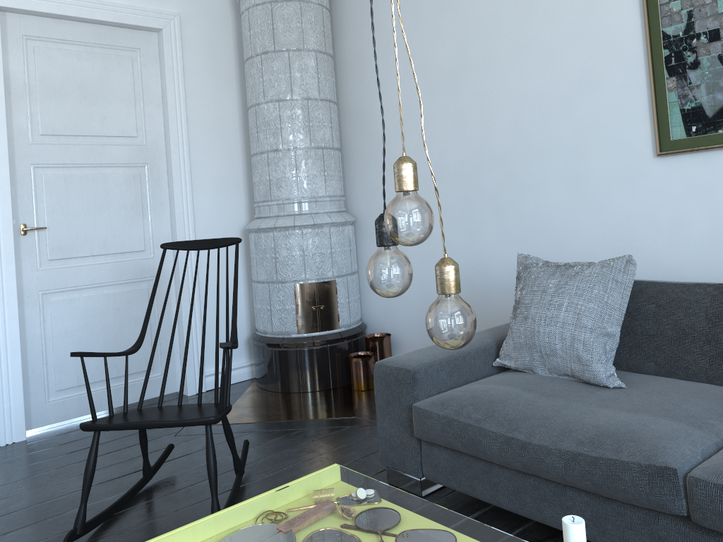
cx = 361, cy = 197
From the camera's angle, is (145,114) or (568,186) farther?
(145,114)

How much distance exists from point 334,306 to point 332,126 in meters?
1.16

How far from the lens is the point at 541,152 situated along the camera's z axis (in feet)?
10.4

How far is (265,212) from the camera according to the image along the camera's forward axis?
13.1 ft

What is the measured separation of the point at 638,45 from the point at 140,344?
2.53 meters

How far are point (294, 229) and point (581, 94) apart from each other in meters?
1.85

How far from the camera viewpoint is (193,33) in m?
4.16

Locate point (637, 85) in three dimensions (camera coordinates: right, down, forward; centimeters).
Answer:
(123, -50, 277)

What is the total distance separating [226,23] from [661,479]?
12.4ft

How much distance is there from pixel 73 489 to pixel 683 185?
289cm

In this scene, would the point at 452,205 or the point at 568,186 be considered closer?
the point at 568,186

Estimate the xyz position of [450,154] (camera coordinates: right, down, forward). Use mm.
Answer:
(515, -249, 3617)

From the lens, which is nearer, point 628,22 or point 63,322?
point 628,22

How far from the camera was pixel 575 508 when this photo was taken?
5.91ft

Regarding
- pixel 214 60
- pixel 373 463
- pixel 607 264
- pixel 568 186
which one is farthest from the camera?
pixel 214 60

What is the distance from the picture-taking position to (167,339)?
3.95 meters

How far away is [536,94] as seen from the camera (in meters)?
3.16

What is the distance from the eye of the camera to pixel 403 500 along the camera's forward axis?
10885 mm

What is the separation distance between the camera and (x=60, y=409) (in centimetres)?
352

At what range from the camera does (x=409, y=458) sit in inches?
91.0

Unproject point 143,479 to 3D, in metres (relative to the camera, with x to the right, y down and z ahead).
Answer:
(-0.90, 1.17, 2.57)

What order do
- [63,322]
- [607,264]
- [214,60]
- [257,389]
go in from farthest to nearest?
[214,60] > [257,389] > [63,322] > [607,264]

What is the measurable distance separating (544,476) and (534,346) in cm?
60
